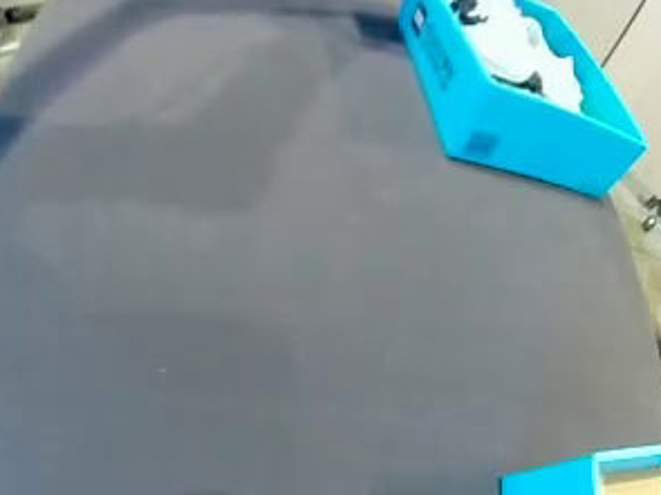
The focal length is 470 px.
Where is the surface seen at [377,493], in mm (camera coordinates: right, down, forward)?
(51, 217, 384)

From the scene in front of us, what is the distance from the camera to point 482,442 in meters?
0.435

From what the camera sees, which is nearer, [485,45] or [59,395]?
[59,395]

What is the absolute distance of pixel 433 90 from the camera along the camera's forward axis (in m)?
0.677

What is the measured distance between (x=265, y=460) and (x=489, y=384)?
0.251m

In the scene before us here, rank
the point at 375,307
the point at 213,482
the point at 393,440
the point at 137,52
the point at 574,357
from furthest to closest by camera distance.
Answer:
1. the point at 137,52
2. the point at 574,357
3. the point at 375,307
4. the point at 393,440
5. the point at 213,482

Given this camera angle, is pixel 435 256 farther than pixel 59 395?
Yes

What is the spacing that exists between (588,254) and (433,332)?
0.316 meters

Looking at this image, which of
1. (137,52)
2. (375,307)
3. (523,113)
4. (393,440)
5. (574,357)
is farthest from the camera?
(137,52)

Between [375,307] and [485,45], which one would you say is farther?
[485,45]

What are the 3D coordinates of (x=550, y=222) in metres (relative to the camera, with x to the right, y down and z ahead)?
(0.315, -0.051, 0.627)

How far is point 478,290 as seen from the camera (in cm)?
53.0

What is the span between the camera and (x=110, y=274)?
43.6 centimetres

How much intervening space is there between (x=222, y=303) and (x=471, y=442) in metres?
0.285

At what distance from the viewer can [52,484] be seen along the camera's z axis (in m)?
0.316

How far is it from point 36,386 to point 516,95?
0.619 metres

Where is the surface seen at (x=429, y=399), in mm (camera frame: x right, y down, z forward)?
(102, 144, 445)

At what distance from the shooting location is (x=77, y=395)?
365 mm

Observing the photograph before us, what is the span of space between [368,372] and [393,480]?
0.105m

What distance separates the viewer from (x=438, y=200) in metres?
0.586

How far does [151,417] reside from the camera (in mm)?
372

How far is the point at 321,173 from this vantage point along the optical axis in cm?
56.4

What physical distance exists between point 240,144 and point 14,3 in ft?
7.339
